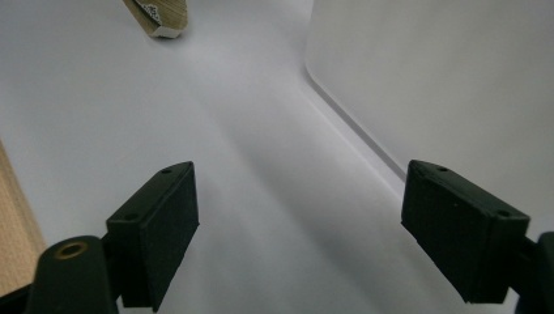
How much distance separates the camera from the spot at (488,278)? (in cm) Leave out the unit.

7

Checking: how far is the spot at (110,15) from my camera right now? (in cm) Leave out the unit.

17

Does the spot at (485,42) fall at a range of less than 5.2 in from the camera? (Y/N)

Y.

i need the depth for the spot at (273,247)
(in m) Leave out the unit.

0.12

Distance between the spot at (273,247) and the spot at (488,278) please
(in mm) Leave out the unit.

74

